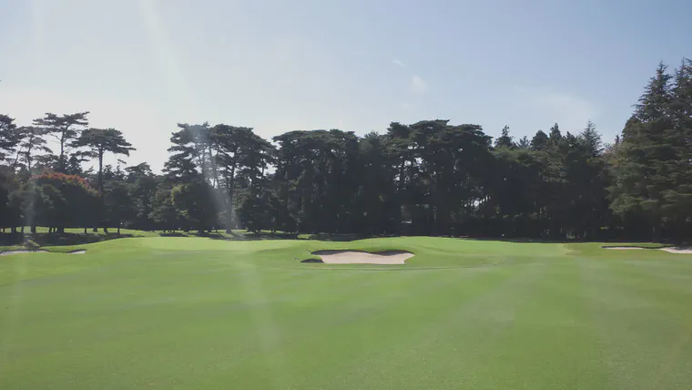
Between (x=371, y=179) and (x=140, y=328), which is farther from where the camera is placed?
(x=371, y=179)

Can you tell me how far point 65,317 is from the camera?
9.73m

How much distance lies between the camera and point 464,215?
61.2m

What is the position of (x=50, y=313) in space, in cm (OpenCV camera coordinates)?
(-702, 282, 1009)

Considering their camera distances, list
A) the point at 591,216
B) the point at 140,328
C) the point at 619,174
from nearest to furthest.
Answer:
the point at 140,328
the point at 619,174
the point at 591,216

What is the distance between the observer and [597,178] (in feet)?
183

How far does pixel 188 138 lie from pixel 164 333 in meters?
63.4

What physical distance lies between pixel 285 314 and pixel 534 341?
528cm

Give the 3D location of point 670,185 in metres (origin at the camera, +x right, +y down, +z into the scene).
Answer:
(31.10, -0.92, 40.66)

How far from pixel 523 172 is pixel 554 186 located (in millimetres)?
5070

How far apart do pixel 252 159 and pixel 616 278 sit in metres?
58.8

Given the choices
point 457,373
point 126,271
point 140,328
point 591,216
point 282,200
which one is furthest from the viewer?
point 282,200

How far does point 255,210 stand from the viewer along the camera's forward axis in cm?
6512

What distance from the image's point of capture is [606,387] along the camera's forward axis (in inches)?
227

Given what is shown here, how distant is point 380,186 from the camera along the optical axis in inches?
2491

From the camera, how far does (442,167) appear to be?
61.7 m

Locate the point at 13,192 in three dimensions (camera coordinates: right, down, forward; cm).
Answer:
(-3862, -26, 4925)

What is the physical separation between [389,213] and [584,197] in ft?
86.1

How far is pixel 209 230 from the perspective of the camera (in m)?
70.2

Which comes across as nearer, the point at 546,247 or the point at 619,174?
the point at 546,247

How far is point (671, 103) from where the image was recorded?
139 feet

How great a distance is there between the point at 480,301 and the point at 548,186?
177 feet

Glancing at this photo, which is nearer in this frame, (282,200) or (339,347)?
(339,347)
